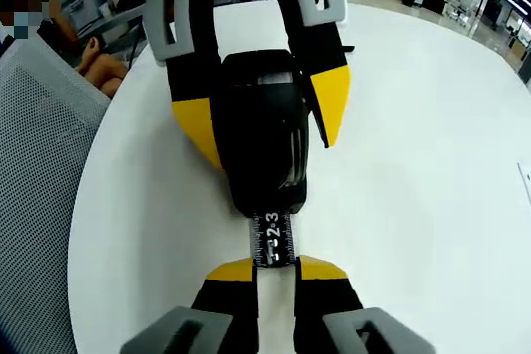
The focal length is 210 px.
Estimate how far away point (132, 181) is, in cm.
15.5
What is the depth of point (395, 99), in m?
0.201
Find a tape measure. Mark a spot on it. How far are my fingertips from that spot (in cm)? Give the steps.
Where the fingertips would meet: at (285, 256), depth ≈ 12.5 cm
Tape measure: at (272, 239), depth ≈ 12.1 cm
Forward = object depth - fingertip depth = 12.1 - 12.5 = -0.4 cm
Right of the fingertips ≈ -0.8 cm
Down from the fingertips ≈ -1.4 cm
Distance = √(forward² + right² + down²) = √((-0.4)² + (-0.8)² + (-1.4)²) = 1.7 cm
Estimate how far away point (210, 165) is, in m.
0.163
